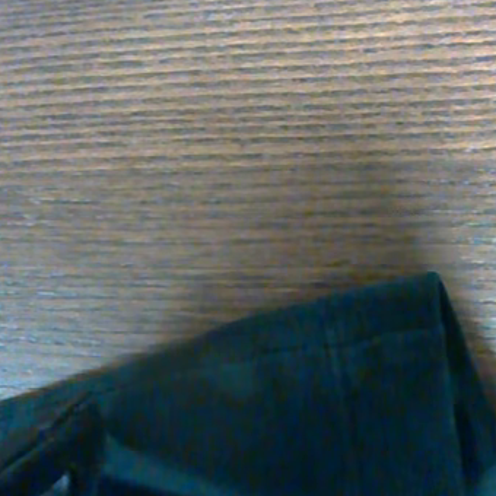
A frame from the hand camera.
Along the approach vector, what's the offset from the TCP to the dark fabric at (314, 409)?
0.6 centimeters
